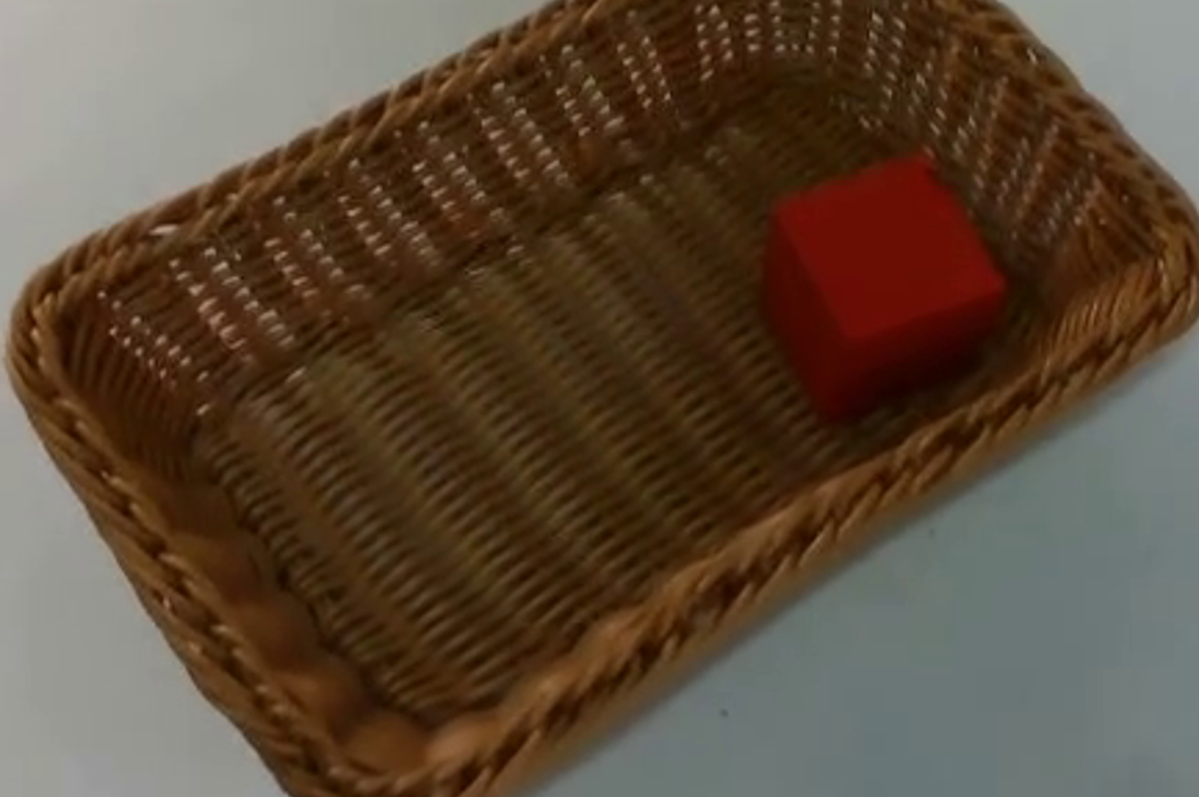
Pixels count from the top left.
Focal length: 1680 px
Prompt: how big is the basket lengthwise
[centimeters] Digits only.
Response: 29.7

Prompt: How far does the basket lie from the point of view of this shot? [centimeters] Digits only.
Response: 42.1

